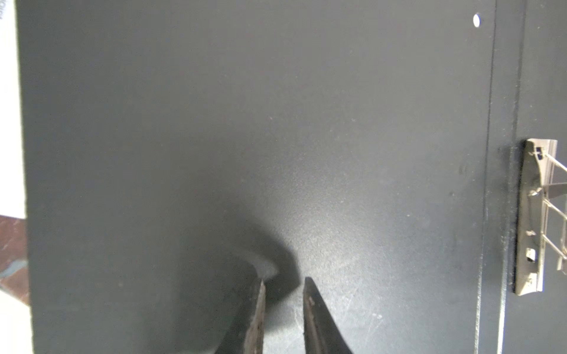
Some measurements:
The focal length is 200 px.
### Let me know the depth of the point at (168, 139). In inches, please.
About 3.3in

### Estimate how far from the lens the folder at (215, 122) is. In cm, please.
About 8.7cm

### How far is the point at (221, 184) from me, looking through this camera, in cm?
About 8.9cm

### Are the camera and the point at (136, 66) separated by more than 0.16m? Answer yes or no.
No

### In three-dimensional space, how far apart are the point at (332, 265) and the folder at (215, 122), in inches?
About 3.4in

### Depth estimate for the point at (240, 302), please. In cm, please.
About 9.3cm

